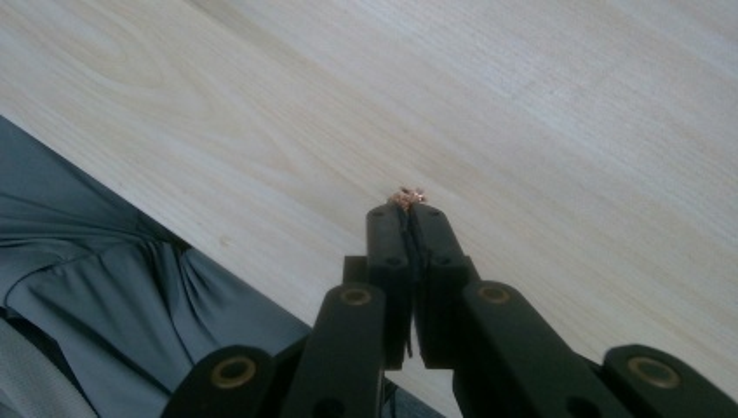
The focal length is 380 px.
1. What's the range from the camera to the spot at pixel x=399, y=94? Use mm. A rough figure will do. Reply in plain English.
Maybe 166mm.
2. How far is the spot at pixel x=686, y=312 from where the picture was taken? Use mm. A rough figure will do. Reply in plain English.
164mm or so.
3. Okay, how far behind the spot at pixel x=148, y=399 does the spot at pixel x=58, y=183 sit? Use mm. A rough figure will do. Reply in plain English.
It's 36mm farther away.
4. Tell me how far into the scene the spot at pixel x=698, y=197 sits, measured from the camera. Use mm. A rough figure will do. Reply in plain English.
Roughly 156mm from the viewpoint.
